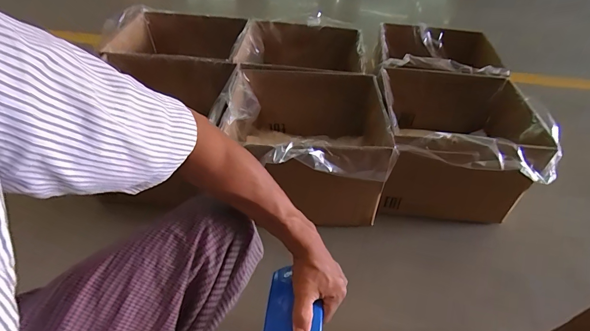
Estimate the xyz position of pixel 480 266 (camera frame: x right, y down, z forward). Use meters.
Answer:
(0.494, 0.268, 0.838)

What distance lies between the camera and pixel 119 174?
0.321m

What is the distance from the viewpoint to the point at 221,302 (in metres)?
0.524

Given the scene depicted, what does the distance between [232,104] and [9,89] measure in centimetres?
58.3

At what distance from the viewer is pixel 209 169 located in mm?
404

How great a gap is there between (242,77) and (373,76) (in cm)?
36.8

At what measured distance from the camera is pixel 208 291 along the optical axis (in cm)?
43.4

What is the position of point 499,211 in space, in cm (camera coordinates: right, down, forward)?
(55.4, 12.3, 84.3)

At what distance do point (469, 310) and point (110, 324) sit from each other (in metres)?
0.755

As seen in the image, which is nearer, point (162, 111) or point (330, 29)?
point (162, 111)

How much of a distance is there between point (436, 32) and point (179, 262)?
3.611 ft

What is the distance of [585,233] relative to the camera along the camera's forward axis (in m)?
0.874

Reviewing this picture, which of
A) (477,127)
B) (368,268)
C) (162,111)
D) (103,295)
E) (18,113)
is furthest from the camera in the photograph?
(477,127)

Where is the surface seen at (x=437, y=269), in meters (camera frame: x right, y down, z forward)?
(0.375, 0.272, 0.834)

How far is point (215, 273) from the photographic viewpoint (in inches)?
17.24

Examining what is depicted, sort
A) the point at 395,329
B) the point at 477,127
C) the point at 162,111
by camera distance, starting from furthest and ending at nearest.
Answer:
the point at 477,127
the point at 395,329
the point at 162,111

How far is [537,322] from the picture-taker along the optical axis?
0.728 meters

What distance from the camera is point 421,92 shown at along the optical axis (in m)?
1.016

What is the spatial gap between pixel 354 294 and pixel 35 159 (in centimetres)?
72.3

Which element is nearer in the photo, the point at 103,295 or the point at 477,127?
the point at 103,295

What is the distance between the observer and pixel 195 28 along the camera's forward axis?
1169 millimetres

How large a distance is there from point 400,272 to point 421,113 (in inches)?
21.81

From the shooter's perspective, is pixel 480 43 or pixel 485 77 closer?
pixel 485 77
